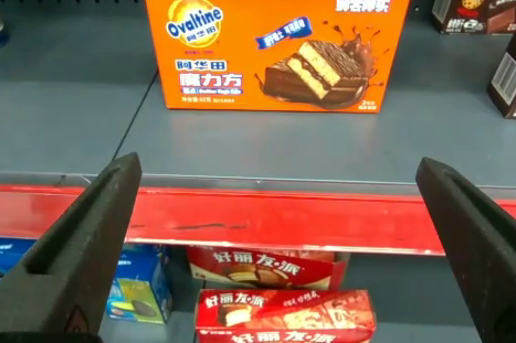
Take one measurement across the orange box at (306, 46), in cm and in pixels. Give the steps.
True size ≈ 18.4 cm
Edges: (154, 46), (397, 46)
Apparent size = 397 − 154 = 243 px
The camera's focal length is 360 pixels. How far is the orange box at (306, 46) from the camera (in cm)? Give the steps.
Distance from the camera = focal length × true size ÷ apparent size = 360 × 18.4 ÷ 243 = 27.3 cm
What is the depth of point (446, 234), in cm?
10.6
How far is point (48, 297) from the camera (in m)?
0.068
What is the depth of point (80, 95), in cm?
31.8
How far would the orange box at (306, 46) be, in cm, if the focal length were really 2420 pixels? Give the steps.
Distance from the camera = focal length × true size ÷ apparent size = 2420 × 18.4 ÷ 243 = 183.2 cm
